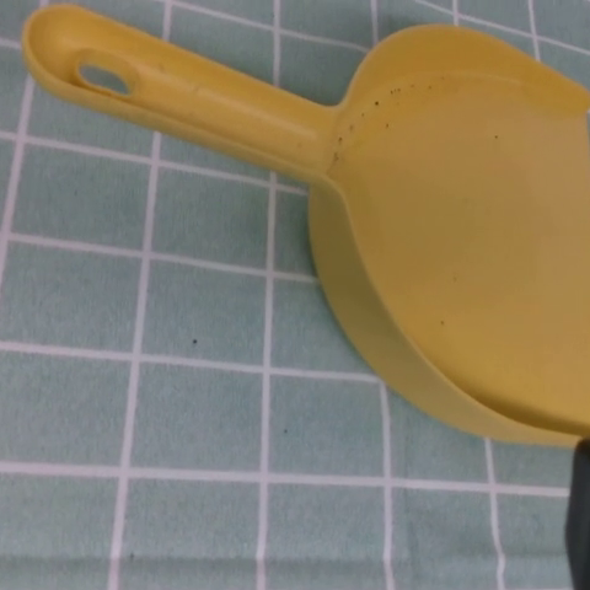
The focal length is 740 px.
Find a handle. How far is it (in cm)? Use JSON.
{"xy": [105, 66], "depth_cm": 25.4}
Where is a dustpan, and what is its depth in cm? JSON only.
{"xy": [446, 171], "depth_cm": 37.0}
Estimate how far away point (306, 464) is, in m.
0.297
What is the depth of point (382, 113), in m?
0.368
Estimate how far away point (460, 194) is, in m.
0.367
